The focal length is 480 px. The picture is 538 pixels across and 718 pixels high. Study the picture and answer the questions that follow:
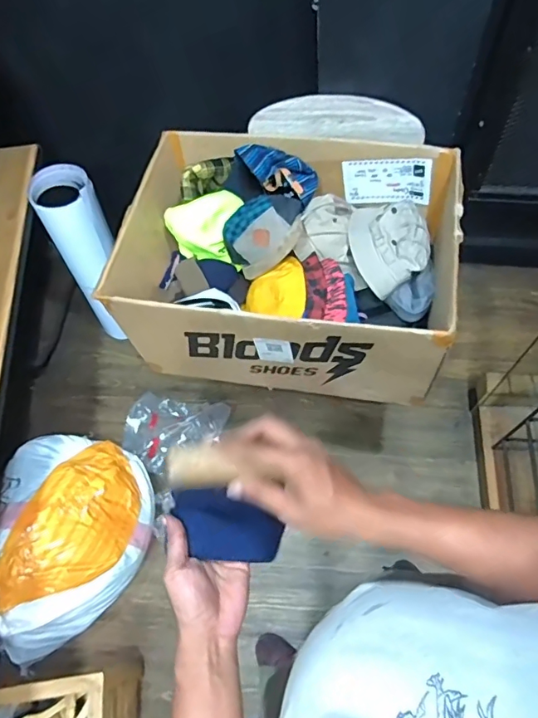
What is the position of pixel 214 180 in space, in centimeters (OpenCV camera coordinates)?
(-12.5, -42.2, 116.0)

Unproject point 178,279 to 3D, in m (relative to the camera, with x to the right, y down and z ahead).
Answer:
(-0.209, -0.185, 1.140)

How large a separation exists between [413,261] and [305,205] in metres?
0.288

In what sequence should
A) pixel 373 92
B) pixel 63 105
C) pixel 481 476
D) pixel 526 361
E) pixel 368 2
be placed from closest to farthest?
1. pixel 368 2
2. pixel 373 92
3. pixel 63 105
4. pixel 481 476
5. pixel 526 361

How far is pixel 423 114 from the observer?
1.116m

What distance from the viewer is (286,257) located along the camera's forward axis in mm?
1065

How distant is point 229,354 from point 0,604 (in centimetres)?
77.1

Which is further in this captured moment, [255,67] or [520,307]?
[520,307]

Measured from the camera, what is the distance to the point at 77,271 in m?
1.473

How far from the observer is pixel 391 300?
1111 millimetres

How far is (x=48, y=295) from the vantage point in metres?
1.828

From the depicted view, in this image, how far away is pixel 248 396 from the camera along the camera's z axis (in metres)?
1.647

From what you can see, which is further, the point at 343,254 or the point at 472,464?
the point at 472,464

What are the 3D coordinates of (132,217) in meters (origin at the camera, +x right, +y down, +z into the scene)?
(-0.291, -0.305, 1.064)

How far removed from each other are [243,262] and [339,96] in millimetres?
433

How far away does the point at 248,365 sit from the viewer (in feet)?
3.635

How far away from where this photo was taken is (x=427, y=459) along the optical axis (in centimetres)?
152.8

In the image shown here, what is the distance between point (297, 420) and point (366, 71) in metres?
1.010

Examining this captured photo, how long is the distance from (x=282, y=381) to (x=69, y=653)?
99.7 centimetres

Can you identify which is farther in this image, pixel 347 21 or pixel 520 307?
pixel 520 307

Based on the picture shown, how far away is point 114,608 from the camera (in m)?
1.449

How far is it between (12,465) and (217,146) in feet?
3.259

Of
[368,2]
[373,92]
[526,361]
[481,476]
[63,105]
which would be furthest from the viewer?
[526,361]
